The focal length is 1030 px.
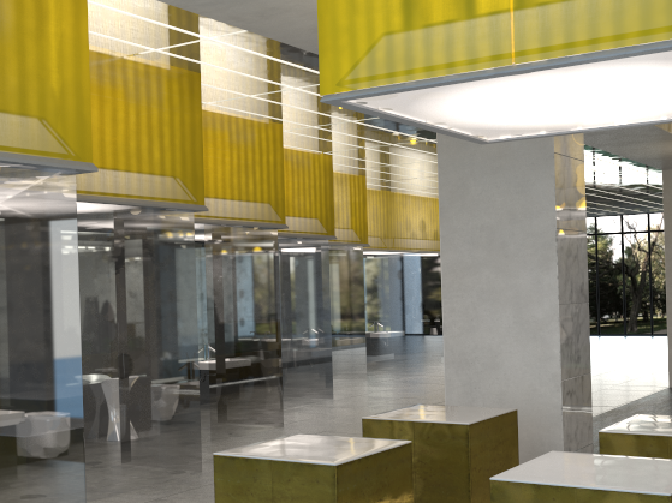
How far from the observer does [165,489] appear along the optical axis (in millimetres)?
13582

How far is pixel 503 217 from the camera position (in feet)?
47.7

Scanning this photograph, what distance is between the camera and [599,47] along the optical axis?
7.25m

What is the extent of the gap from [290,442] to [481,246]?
5548 mm

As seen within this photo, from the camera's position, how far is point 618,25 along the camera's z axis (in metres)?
7.19

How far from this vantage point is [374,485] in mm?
9413

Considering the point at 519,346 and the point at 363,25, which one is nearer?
the point at 363,25

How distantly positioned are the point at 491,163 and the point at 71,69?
6827 mm

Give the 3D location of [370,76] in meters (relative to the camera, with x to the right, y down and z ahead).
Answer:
(0.25, -1.33, 8.03)

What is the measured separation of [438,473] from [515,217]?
14.0 ft

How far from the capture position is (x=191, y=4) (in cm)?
965

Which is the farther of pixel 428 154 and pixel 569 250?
pixel 428 154

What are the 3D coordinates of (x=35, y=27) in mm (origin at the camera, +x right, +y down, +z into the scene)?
(-2740, -2068, 9185)

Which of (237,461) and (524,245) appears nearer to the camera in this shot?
(237,461)

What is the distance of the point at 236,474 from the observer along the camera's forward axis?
30.4ft

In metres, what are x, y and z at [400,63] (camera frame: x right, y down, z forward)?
(0.46, -1.40, 7.92)

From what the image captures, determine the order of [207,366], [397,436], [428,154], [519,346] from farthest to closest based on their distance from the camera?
[428,154] > [207,366] > [519,346] > [397,436]

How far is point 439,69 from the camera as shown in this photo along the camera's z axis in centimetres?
778

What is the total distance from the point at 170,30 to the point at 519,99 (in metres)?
5.42

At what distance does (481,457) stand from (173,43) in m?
6.40

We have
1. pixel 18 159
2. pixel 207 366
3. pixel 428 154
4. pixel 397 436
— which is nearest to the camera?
pixel 18 159

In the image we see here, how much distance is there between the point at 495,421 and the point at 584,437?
329 centimetres

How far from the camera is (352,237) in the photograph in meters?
29.4
